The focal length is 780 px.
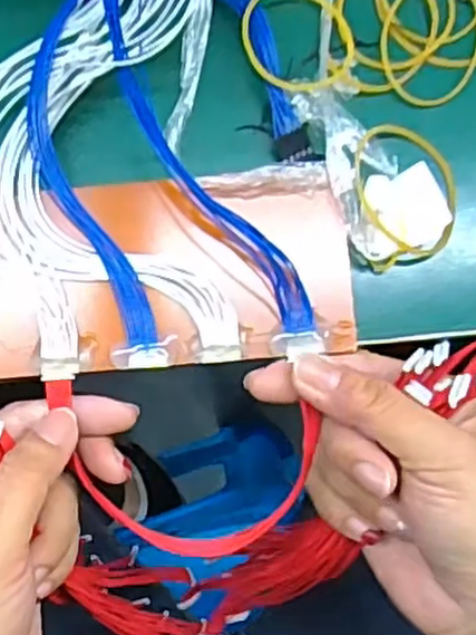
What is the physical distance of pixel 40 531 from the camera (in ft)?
0.997

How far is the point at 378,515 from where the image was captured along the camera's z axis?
309mm

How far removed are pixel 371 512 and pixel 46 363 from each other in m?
0.142

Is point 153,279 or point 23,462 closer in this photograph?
point 23,462

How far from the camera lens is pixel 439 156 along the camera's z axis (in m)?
0.327

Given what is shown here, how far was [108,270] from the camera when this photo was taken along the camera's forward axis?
30.2 centimetres

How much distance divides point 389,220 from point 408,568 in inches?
5.36

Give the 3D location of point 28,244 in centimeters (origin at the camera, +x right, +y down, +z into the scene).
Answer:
(-8.2, -2.8, 30.5)

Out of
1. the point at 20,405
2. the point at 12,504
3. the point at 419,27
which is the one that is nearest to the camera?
the point at 12,504

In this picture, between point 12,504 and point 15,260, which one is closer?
point 12,504

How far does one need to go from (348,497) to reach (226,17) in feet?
0.647

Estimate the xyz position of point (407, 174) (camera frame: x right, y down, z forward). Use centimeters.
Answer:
(6.4, -5.4, 31.8)

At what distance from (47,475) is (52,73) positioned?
0.502 feet

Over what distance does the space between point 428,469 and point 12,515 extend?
0.150 m

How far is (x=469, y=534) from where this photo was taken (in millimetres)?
277

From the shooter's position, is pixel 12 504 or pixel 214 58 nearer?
pixel 12 504

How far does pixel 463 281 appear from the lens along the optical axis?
0.331 meters

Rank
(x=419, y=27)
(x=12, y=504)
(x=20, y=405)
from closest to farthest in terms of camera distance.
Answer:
1. (x=12, y=504)
2. (x=20, y=405)
3. (x=419, y=27)

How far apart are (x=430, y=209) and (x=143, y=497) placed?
0.507 m

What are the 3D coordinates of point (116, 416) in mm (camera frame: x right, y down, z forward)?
(-49, 40, 309)

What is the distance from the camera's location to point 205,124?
32.4cm

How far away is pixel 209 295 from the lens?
1.001ft

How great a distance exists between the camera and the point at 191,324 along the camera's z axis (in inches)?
12.02
